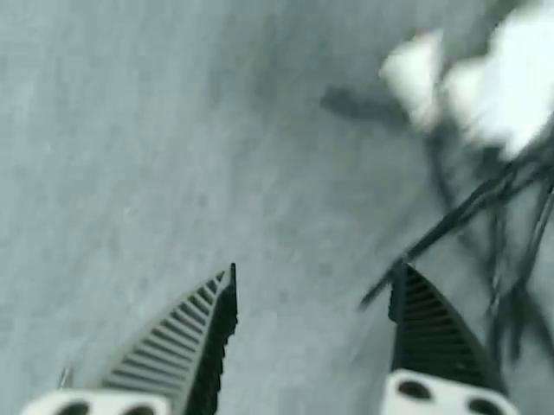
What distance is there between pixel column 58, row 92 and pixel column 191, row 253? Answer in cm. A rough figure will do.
12 cm or so.

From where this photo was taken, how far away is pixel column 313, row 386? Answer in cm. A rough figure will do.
It's 22 cm away.

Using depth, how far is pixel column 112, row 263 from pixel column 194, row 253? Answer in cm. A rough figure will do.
~5 cm

